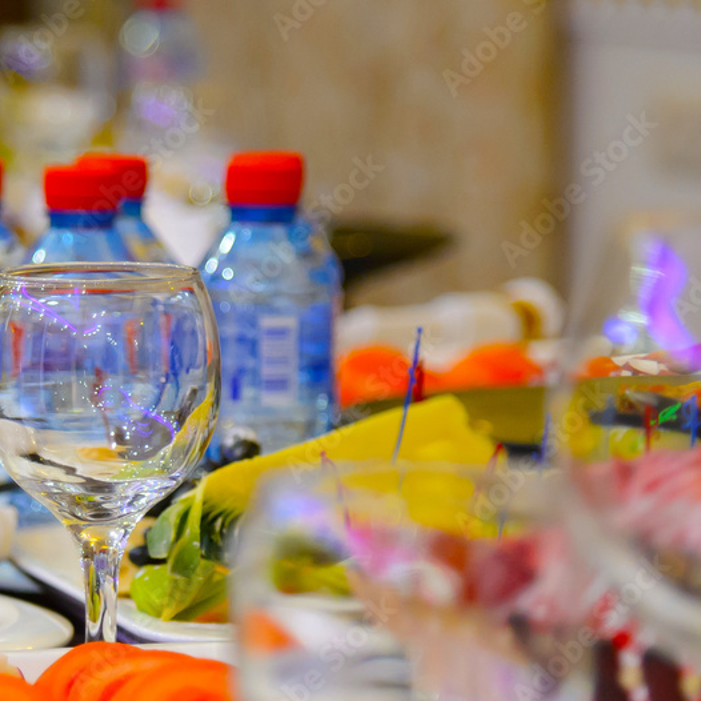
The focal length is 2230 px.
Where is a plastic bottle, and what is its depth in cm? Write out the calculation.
Pixel: (271, 309)
Edges: (263, 152), (279, 448)
Size in pixels = √((279 - 263)² + (448 - 152)²) = 296 px
True size ≈ 13.0 cm
Distance = focal length × true size / size in pixels = 2230 × 13.0 / 296 = 97.9 cm
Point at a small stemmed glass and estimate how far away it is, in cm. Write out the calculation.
Pixel: (99, 399)
Edges: (99, 265), (99, 639)
Size in pixels = 639 - 265 = 374 px
True size ≈ 12.7 cm
Distance = focal length × true size / size in pixels = 2230 × 12.7 / 374 = 75.7 cm
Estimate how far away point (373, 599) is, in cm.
54.8
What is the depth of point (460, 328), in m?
1.304
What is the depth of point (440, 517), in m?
0.560
